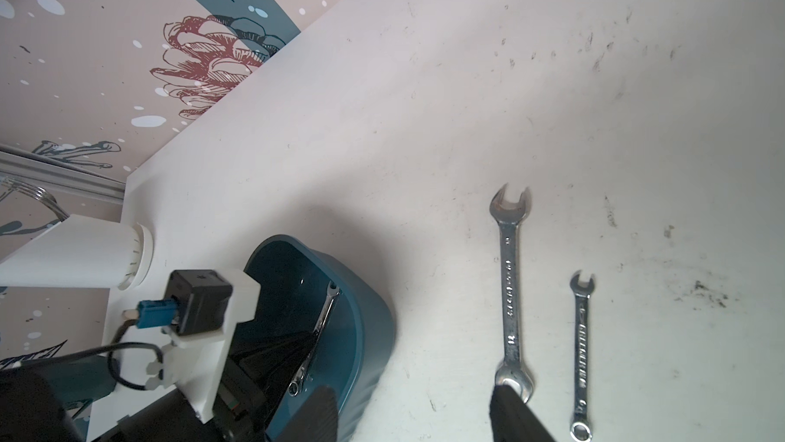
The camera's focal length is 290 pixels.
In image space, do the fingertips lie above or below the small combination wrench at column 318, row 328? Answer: Below.
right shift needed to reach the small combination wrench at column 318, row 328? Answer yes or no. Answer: No.
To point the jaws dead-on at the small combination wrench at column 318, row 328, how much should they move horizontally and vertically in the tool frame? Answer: Left 3.8 inches, then down 5.1 inches.
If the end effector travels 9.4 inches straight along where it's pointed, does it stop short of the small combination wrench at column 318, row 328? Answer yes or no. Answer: No.
